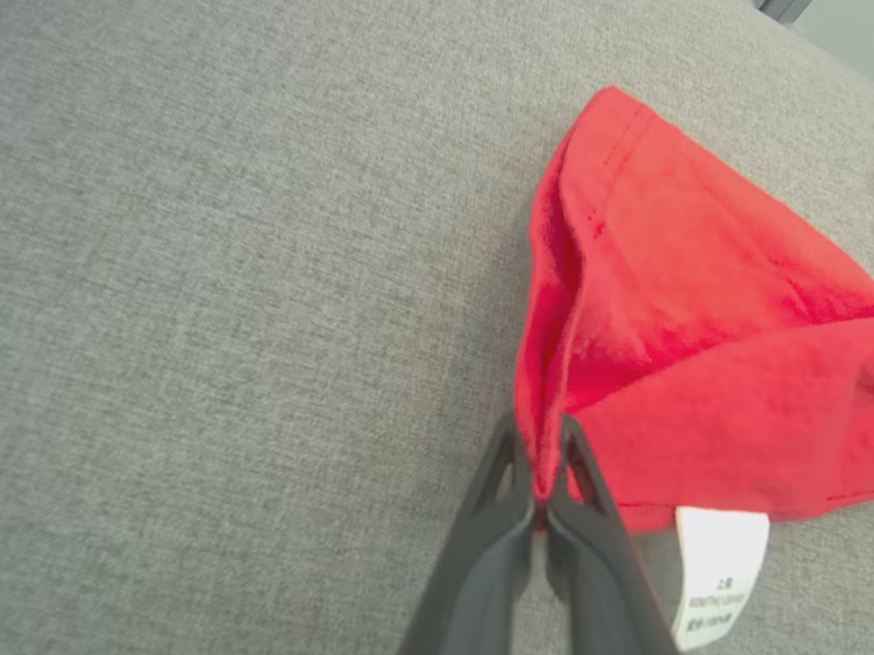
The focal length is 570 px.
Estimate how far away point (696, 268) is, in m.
0.172
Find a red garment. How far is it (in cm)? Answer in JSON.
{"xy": [777, 391], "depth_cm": 13.7}
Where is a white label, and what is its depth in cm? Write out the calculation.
Location: (720, 536)
Edges: (719, 638), (723, 511)
Apparent size = sqrt((723 - 719)**2 + (638 - 511)**2) = 127 px
True size ~ 2.9 cm
Depth = focal length * true size / apparent size = 570 * 2.9 / 127 = 13.0 cm
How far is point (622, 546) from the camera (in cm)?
7.5
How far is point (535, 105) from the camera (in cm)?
19.2
